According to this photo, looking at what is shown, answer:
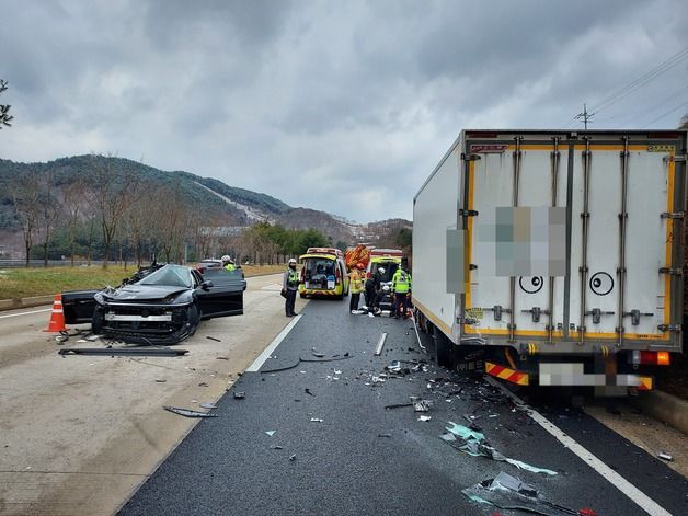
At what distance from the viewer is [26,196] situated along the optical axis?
32875mm

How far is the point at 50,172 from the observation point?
48375 mm

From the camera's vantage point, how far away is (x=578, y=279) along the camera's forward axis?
217 inches

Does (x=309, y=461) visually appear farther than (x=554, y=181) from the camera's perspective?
No

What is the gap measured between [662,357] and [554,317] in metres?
1.16

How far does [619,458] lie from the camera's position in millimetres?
4375

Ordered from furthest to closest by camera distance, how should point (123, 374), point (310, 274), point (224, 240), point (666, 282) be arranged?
point (224, 240) → point (310, 274) → point (123, 374) → point (666, 282)

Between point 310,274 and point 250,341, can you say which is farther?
point 310,274

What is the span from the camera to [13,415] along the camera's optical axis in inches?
204

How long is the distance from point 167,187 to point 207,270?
1776 centimetres

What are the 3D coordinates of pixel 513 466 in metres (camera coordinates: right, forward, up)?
(1.41, 4.19, -1.74)

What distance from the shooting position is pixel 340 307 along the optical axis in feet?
61.1

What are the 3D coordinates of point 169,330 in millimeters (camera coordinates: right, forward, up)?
(-3202, 9211, -1325)

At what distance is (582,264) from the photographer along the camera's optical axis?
5.49 meters

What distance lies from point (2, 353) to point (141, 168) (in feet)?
100

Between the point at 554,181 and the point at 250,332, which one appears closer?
the point at 554,181

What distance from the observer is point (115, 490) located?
3.58 meters

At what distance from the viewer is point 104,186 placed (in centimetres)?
3086

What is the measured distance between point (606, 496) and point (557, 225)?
286cm

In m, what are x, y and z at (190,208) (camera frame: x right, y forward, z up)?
(-15.90, 51.94, 5.09)

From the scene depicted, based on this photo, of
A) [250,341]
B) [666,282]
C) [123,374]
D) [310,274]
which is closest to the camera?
[666,282]

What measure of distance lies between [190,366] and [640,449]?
6052mm

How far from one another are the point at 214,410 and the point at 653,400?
4976mm
